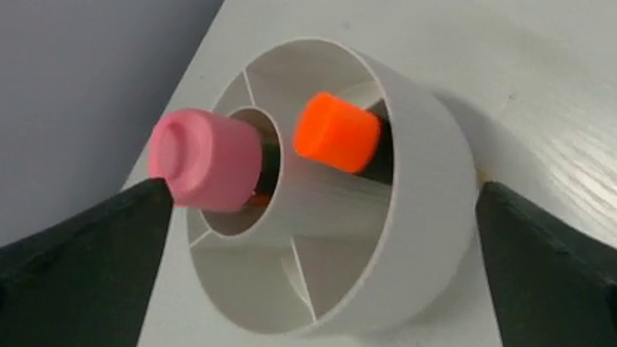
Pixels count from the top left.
How far from the tips of my gripper is the marker located at (214, 160)?
~10.0 centimetres

How far sideways must you move the gripper to be aligned with the orange cap?
Right by 0.2 centimetres

What forward advance puts the fingertips level with the orange cap?
~6.9 centimetres

